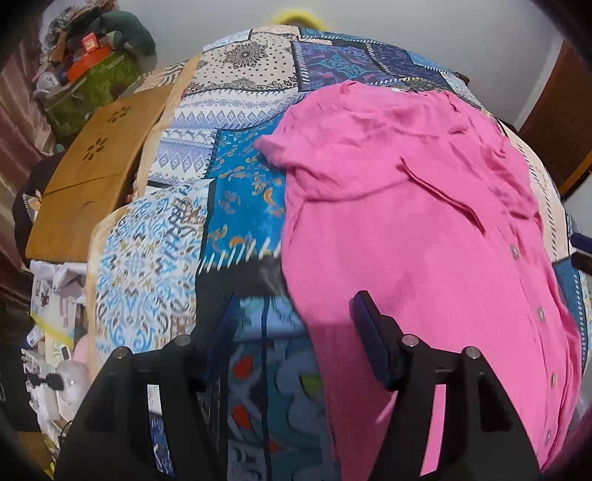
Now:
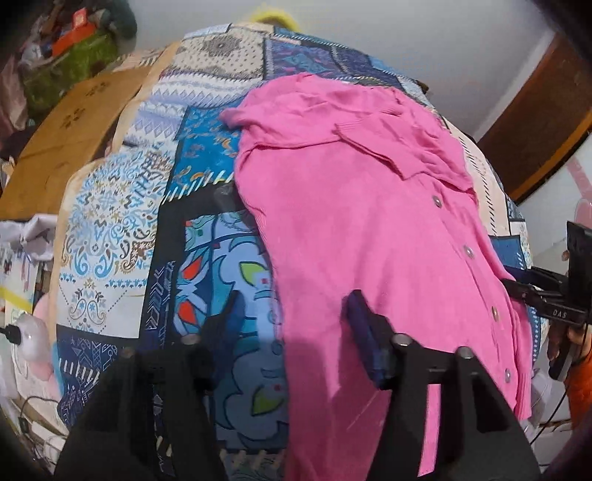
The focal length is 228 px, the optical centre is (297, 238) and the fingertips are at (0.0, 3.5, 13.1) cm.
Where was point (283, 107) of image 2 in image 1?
[333, 136]
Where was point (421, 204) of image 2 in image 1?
[499, 260]
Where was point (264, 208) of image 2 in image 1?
[327, 306]
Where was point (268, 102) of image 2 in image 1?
[313, 129]
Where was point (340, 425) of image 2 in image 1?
out of view
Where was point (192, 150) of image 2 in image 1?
[226, 199]
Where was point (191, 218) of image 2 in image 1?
[235, 296]
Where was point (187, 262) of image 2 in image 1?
[236, 356]
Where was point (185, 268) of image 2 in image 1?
[235, 364]
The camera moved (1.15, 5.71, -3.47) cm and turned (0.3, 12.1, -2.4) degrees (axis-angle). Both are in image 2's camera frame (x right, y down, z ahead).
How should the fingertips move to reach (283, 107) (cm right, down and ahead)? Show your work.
Same point in image 1: (333, 136)
Lens distortion: too large to triangulate
Depth by eye ≈ 22.2 cm
Right of the camera ≈ -1.6 cm
Down from the camera ≈ -14.6 cm
From the fingertips = (right, down, depth) - fingertips = (-1.6, -14.6, 22.2) - (0.0, 3.5, 13.1) = (-1.6, -18.1, 9.1) cm
Would closing now pinch that exact spot? no
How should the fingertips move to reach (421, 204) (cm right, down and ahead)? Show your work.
Same point in image 1: (499, 260)
Lens distortion: too large to triangulate
Depth by eye ≈ 17.5 cm
Right of the camera ≈ 10.8 cm
Down from the camera ≈ -3.0 cm
From the fingertips = (right, down, depth) - fingertips = (10.8, -3.0, 17.5) - (0.0, 3.5, 13.1) = (10.8, -6.5, 4.4) cm
Would closing now pinch that exact spot? no
